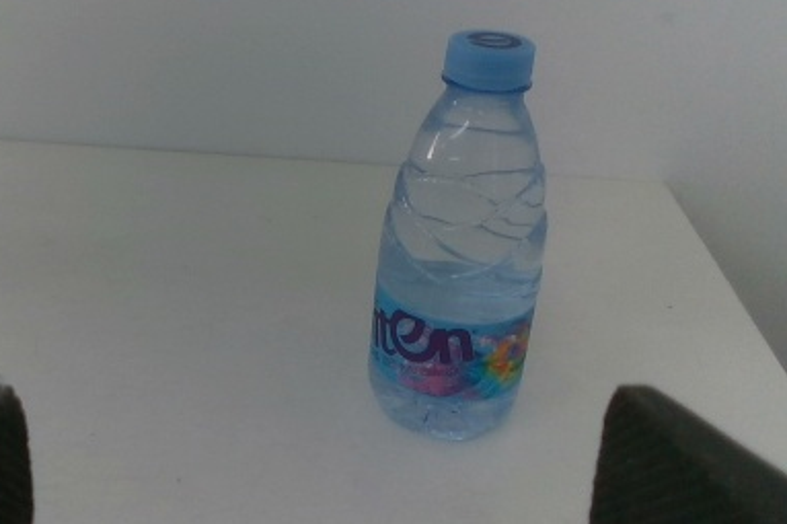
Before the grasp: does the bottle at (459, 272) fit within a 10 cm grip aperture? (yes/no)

Yes.

